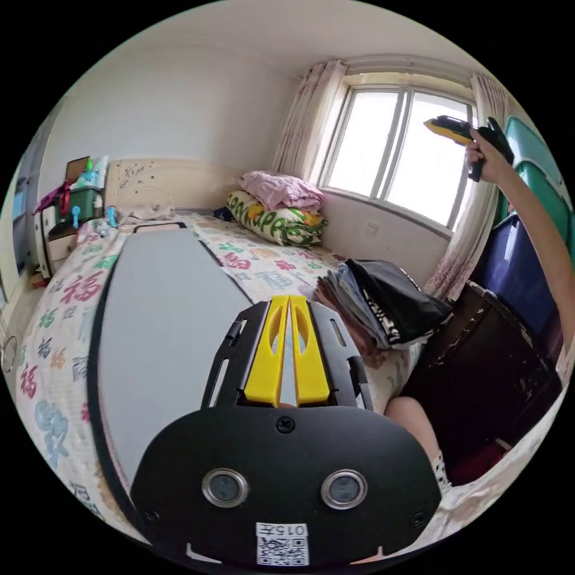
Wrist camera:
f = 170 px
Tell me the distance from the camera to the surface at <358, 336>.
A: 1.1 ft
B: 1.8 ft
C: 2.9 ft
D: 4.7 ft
B
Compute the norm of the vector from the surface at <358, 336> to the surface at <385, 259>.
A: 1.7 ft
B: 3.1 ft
B
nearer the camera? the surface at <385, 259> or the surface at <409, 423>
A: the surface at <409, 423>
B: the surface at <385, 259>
A
